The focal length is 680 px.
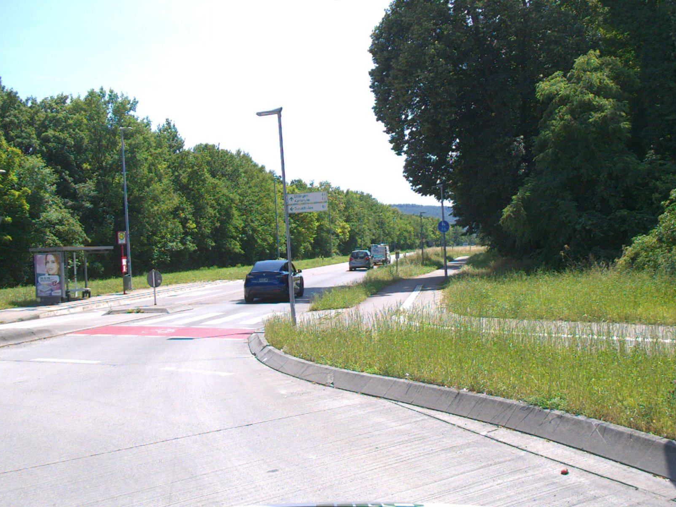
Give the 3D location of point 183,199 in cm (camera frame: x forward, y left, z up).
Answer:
(7044, 1602, 534)

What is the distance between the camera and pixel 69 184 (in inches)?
2111

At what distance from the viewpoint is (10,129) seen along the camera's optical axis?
4996 cm

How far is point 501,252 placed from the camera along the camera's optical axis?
1690 inches

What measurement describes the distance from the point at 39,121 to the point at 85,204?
676 cm

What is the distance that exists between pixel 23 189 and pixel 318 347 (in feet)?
123

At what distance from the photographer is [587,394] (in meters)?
5.80

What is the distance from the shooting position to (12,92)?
5101cm

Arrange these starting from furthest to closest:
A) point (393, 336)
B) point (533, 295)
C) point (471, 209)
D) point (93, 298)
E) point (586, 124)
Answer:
1. point (471, 209)
2. point (93, 298)
3. point (586, 124)
4. point (533, 295)
5. point (393, 336)

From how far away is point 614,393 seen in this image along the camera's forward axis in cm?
579

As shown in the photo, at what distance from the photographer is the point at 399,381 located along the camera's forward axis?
7.51 meters

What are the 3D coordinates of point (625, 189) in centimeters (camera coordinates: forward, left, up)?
(2691, -1130, 241)

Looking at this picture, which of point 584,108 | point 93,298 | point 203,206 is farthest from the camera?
point 203,206

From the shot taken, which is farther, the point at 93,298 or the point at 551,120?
the point at 93,298

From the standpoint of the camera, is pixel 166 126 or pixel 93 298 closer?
pixel 93 298

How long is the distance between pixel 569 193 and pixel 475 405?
23844 mm

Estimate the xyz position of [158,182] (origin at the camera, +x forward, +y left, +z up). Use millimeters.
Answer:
(64399, 16963, 6384)

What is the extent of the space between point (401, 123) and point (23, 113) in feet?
97.1

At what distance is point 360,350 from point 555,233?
21549 millimetres

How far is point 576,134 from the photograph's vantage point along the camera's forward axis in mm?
26571

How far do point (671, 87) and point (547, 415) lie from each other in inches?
1222

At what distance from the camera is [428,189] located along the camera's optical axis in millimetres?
37770

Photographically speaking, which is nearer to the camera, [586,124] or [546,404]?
[546,404]
